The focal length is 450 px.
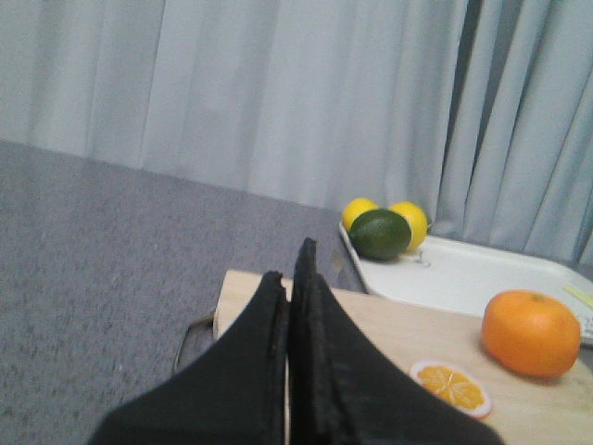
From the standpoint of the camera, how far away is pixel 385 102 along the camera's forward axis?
75.4 centimetres

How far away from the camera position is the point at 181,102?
737mm

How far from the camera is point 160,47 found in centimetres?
71.3

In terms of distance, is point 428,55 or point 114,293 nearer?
point 114,293

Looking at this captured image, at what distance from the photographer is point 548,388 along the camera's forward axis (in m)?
0.349

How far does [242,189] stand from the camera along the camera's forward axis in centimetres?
78.3

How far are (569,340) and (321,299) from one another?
328 mm

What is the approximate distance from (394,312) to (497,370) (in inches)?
3.63

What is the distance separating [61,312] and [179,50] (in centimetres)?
50.2

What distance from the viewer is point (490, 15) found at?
2.357 ft

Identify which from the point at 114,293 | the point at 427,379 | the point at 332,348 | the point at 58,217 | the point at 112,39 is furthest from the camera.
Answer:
the point at 112,39

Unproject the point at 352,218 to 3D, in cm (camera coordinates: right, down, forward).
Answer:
(7.6, 2.2, 62.3)

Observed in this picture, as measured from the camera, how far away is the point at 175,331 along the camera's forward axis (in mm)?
336

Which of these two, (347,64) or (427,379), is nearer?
(427,379)

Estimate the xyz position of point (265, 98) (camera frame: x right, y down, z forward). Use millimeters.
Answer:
(-52, -169, 746)

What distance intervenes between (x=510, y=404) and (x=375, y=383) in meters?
0.305

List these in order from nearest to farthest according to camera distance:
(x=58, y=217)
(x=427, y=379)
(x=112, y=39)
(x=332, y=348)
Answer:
(x=332, y=348) < (x=427, y=379) < (x=58, y=217) < (x=112, y=39)

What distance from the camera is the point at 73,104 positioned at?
730 millimetres

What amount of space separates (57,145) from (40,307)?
497 mm

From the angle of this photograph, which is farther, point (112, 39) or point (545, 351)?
point (112, 39)

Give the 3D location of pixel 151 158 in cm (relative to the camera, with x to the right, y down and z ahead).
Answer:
(-24.3, -7.3, 75.8)

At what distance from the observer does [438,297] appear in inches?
20.08

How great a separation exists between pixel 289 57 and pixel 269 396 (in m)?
0.716
